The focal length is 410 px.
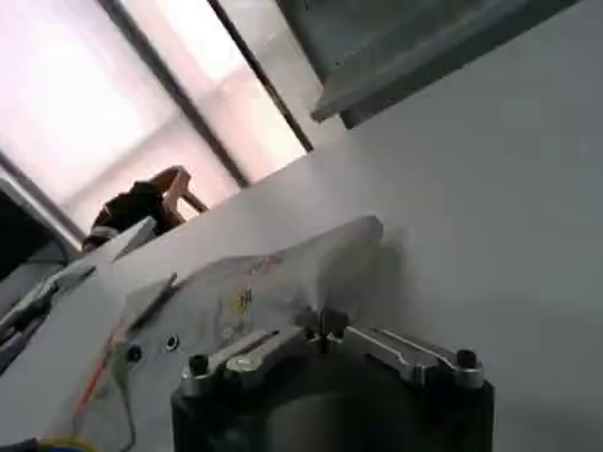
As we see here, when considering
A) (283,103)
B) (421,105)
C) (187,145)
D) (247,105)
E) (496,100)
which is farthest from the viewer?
(187,145)

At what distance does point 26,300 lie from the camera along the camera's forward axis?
1190 millimetres

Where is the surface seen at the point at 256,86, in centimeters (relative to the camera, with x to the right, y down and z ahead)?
(-19.3, -59.2, 174.6)

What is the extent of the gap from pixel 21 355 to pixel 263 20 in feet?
4.453

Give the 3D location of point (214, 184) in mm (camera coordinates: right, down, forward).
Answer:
(-455, -214, 2143)

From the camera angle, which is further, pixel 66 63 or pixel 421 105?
pixel 66 63

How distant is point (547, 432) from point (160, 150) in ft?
7.108

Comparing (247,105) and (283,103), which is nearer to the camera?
(283,103)

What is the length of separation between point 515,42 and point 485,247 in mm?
356

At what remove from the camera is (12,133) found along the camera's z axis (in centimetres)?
225.7

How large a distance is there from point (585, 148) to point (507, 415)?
0.190 metres

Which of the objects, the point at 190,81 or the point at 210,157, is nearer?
the point at 190,81

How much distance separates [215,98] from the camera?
6.040 ft

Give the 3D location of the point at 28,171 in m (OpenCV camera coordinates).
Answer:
(-1.594, -0.318, 2.395)

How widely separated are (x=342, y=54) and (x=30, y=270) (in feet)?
4.373

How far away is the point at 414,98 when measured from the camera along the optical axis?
1.756 ft

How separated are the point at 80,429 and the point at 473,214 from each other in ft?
1.237

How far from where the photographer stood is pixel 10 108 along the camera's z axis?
7.094ft

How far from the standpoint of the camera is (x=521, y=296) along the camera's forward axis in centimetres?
20.1

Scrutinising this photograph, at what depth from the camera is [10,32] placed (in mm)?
1917

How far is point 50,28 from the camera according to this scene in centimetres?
186.1

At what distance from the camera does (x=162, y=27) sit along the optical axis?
5.645 feet

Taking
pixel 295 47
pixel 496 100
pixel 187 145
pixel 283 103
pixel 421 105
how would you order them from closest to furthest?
pixel 496 100, pixel 421 105, pixel 283 103, pixel 295 47, pixel 187 145
